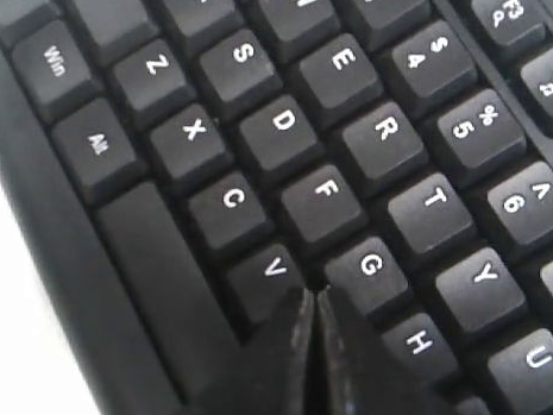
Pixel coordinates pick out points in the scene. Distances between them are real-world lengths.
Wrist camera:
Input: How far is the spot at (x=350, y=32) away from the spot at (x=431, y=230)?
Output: approx. 49 millimetres
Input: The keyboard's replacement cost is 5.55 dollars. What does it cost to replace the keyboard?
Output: 5.55 dollars
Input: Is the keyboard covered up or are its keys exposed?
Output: Its keys are exposed, with only a few hidden behind the dark shape at the bottom.
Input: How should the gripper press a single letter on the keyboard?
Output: Close the fingertips and push straight down gently on the middle of that one key.
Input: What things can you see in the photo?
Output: A black keyboard, a dark blurry gripper, a white surface
